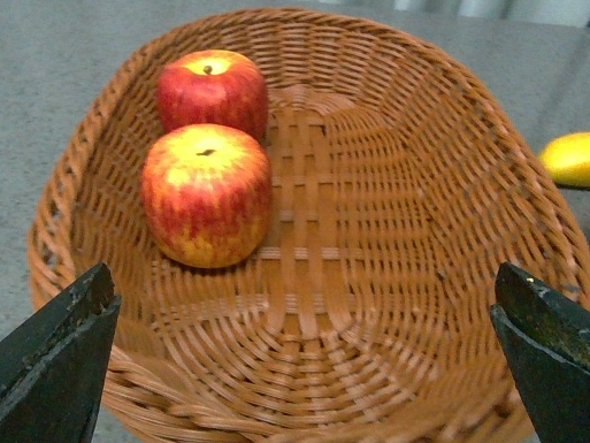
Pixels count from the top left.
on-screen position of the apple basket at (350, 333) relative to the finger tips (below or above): Below
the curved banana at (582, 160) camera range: 31 cm
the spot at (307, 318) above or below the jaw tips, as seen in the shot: Below
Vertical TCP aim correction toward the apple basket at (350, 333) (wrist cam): Down
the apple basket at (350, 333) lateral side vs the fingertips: Right
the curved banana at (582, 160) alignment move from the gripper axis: Right: 22 cm / down: 8 cm
